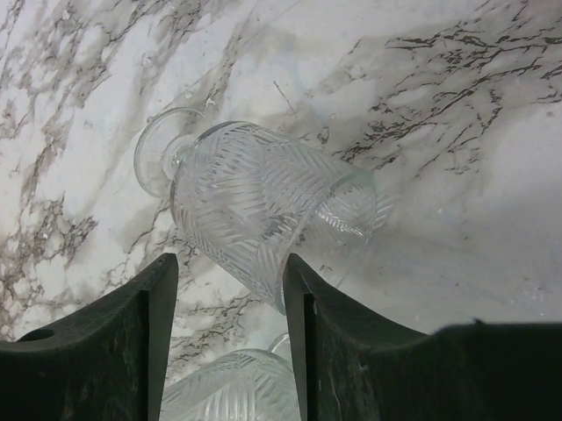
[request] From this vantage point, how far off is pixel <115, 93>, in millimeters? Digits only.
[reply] 289
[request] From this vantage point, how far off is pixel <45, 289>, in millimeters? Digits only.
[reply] 362
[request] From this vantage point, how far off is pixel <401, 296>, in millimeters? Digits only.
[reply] 187
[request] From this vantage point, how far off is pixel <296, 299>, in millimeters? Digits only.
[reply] 118
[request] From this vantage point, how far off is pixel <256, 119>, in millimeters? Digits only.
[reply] 223
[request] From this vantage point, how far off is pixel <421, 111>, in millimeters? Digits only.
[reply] 179
